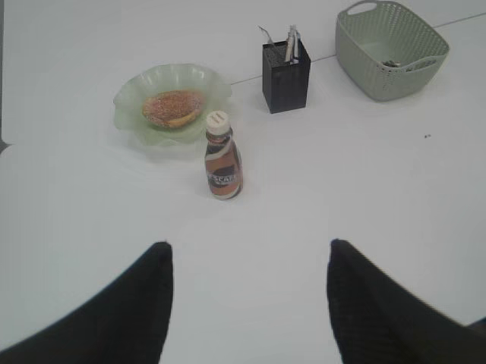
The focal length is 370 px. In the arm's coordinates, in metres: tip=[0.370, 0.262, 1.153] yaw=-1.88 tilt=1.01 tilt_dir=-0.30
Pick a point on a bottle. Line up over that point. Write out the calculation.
Bottle: at (223, 162)
Spot straight below the gripper: below the picture
Error right in the picture ≈ -0.040 m
Error up in the picture ≈ 0.281 m
Picture right, in the arm's axes = (cos(yaw), sin(yaw)) = (cos(-1.88), sin(-1.88)) = (-0.304, -0.953)
Picture up, in the arm's axes = (-sin(yaw), cos(yaw)) = (0.953, -0.304)
Move = error right × picture right + error up × picture up = -0.040 × (-0.304, -0.953) + 0.281 × (0.953, -0.304) = (0.280, -0.047) m
Goal = tip + move = (0.370, 0.262) + (0.280, -0.047) = (0.650, 0.215) m
Distance to move = √(0.280² + (-0.047)²) = 0.284 m
Lined up before the move (within 0.02 m)? 0.284 ≥ 0.02, so no
